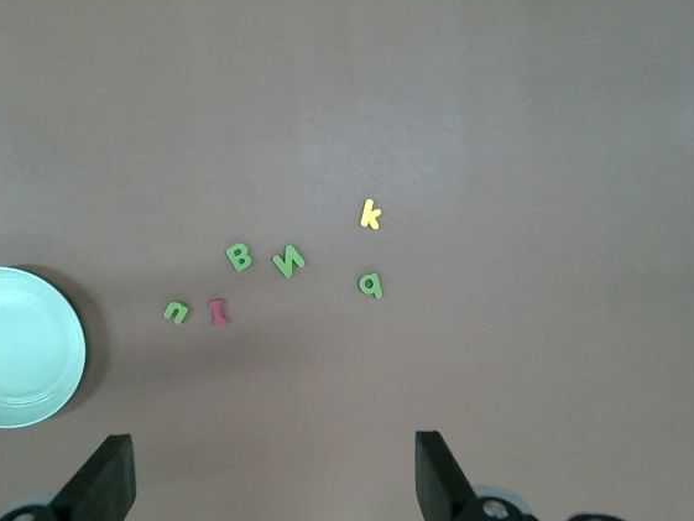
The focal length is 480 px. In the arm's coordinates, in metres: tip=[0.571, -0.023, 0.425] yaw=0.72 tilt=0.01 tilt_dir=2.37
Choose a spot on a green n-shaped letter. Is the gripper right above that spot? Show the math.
Green n-shaped letter: pixel (292, 256)
Spot straight below the gripper: (295, 278)
Error right in the image ≈ -0.003 m
Error up in the image ≈ 0.027 m
Image right, in the arm's axes = (cos(yaw), sin(yaw)) = (cos(0.72), sin(0.72)) = (0.752, 0.659)
Image up, in the arm's axes = (-sin(yaw), cos(yaw)) = (-0.659, 0.752)
Move = error right × image right + error up × image up = -0.003 × (0.752, 0.659) + 0.027 × (-0.659, 0.752) = (-0.020, 0.018) m
Target = tip + move = (0.571, -0.023) + (-0.020, 0.018) = (0.551, -0.005) m
Length of the move = √((-0.020)² + 0.018²) = 0.027 m
Lined up (within 0.02 m)? 0.027 ≥ 0.02, so no
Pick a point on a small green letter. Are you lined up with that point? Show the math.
Small green letter: pixel (369, 282)
Spot straight below the gripper: (295, 278)
Error right in the image ≈ 0.091 m
Error up in the image ≈ -0.007 m
Image right, in the arm's axes = (cos(yaw), sin(yaw)) = (cos(0.72), sin(0.72)) = (0.752, 0.659)
Image up, in the arm's axes = (-sin(yaw), cos(yaw)) = (-0.659, 0.752)
Move = error right × image right + error up × image up = 0.091 × (0.752, 0.659) + (-0.007) × (-0.659, 0.752) = (0.073, 0.055) m
Target = tip + move = (0.571, -0.023) + (0.073, 0.055) = (0.644, 0.032) m
Length of the move = √(0.073² + 0.055²) = 0.091 m
Lined up (within 0.02 m)? 0.091 ≥ 0.02, so no
